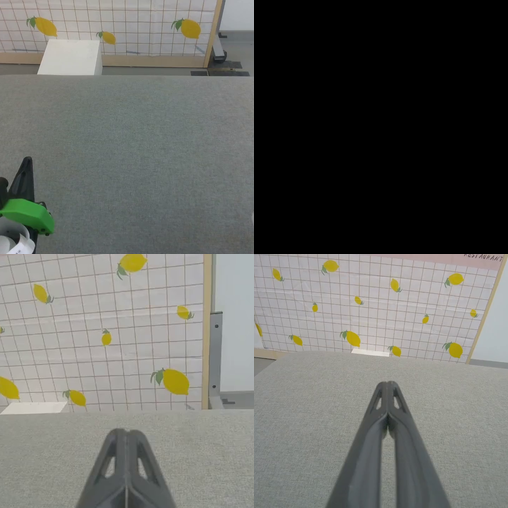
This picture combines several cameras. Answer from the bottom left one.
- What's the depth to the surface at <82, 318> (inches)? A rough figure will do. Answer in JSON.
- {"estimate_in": 38}
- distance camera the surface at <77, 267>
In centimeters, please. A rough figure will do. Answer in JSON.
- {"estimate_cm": 90}
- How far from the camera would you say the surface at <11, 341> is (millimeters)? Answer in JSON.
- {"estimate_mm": 1021}
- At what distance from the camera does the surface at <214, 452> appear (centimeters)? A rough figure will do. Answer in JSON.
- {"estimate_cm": 37}
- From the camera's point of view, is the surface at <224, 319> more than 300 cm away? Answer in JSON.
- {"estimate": false}
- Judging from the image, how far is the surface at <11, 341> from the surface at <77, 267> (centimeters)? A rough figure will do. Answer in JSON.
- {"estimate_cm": 33}
